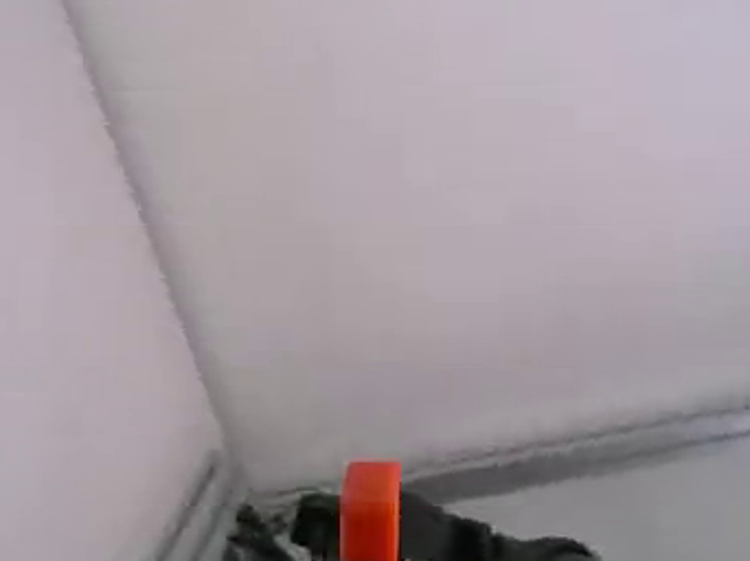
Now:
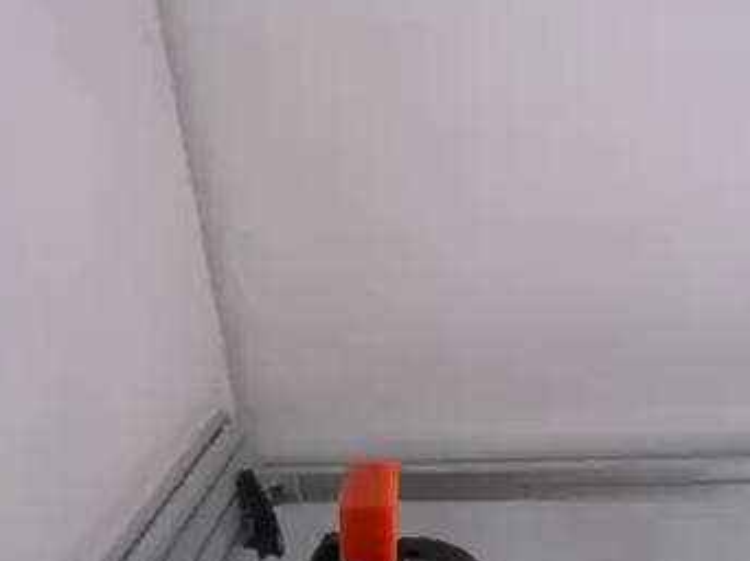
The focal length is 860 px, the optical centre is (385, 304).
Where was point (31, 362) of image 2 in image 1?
[15, 433]
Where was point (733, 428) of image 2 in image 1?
[706, 389]
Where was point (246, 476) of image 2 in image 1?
[245, 510]
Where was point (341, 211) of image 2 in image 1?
[297, 240]
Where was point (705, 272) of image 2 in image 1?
[653, 245]
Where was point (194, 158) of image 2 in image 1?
[147, 212]
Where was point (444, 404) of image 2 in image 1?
[426, 410]
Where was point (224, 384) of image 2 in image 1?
[212, 423]
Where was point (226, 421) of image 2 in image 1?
[218, 460]
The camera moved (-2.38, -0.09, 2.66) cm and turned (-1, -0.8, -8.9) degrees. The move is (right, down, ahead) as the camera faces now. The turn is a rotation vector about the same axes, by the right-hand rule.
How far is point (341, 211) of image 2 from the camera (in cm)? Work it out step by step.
In image 1: (297, 240)
Lens distortion: small
With the camera's turn undone = (297, 240) rotated by (1, 0.8, 8.9) degrees = (321, 213)
Shift in x = 321 - 341 = -20 px
Pixels from centre = 321 - 385 = -64 px
Depth = (focal length · move right - pixels from centre · move ahead) / shift = (860 · (-2.38) - (-64) · 2.66) / (-20) = (-2046.8 - (-170.24)) / (-20) = -1876.56 / (-20) = 93.8 cm
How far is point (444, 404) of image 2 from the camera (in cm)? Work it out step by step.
In image 1: (426, 410)
Lens distortion: small
With the camera's turn undone = (426, 410) rotated by (1, 0.8, 8.9) degrees = (422, 401)
Shift in x = 422 - 444 = -22 px
Pixels from centre = 422 - 385 = 37 px
Depth = (focal length · move right - pixels from centre · move ahead) / shift = (860 · (-2.38) - 37 · 2.66) / (-22) = (-2046.8 - 98.42) / (-22) = -2145.22 / (-22) = 97.5 cm
